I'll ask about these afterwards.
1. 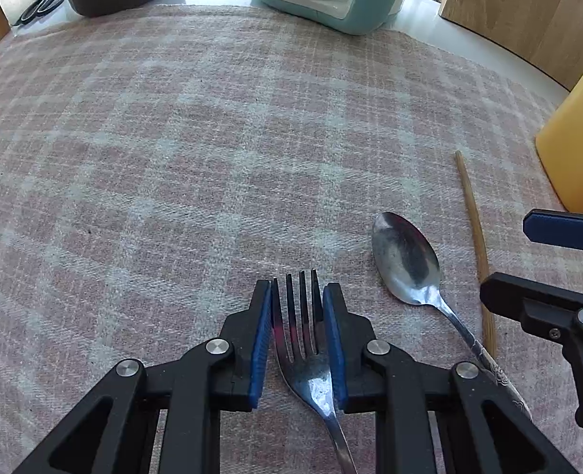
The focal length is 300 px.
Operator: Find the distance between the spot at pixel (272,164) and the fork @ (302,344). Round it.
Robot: About 0.09 meters.
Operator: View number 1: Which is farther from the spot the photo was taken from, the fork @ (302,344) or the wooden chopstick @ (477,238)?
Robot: The wooden chopstick.
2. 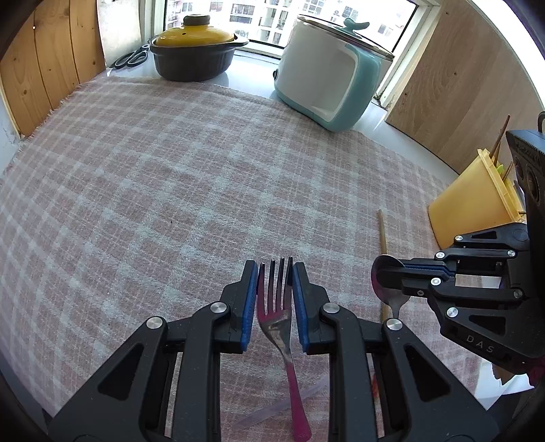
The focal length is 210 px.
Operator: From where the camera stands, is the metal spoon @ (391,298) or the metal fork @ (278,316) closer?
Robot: The metal fork.
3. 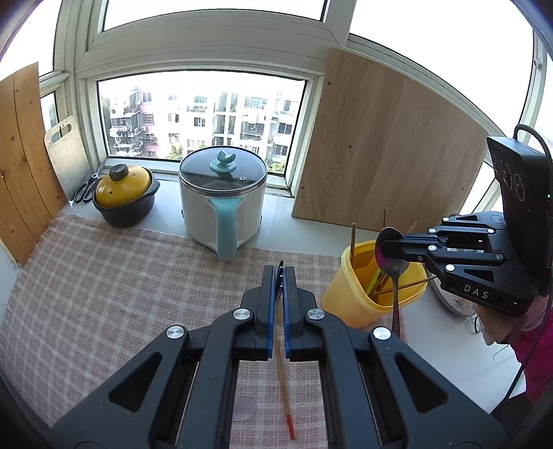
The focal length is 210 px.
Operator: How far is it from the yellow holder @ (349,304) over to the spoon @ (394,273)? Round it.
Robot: About 0.12 meters.
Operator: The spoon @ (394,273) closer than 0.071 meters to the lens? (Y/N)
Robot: N.
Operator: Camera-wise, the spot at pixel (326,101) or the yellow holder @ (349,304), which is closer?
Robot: The yellow holder @ (349,304).
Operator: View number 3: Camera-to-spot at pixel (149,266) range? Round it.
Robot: About 0.36 meters.
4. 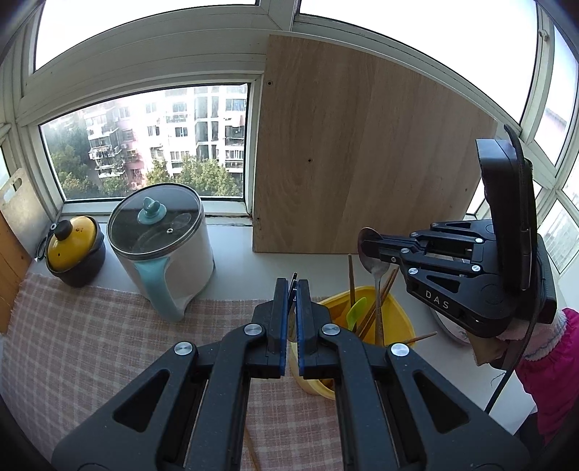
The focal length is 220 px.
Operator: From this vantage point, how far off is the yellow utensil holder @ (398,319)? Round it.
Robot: About 0.25 meters.
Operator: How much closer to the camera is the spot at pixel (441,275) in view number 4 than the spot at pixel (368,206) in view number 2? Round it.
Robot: 0.12 meters.
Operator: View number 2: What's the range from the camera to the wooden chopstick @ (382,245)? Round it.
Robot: About 0.21 meters.
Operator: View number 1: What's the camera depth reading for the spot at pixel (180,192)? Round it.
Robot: About 0.15 meters.
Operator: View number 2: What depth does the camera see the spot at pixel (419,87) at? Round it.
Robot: About 0.30 meters.
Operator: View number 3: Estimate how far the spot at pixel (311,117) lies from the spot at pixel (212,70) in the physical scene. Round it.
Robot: About 0.28 meters.
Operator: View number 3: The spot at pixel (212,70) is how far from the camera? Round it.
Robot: About 0.42 meters.
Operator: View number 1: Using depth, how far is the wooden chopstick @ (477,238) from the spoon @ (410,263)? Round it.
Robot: About 0.06 meters.
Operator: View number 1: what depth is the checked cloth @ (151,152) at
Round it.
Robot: About 0.15 meters.
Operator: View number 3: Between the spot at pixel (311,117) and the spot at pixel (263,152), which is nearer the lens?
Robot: The spot at pixel (311,117).
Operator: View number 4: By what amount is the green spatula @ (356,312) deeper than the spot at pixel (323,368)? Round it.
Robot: About 0.19 meters.
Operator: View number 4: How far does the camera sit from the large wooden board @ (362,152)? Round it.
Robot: About 0.36 meters.
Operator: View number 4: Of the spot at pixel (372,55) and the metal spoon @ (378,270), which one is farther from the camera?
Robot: The spot at pixel (372,55).
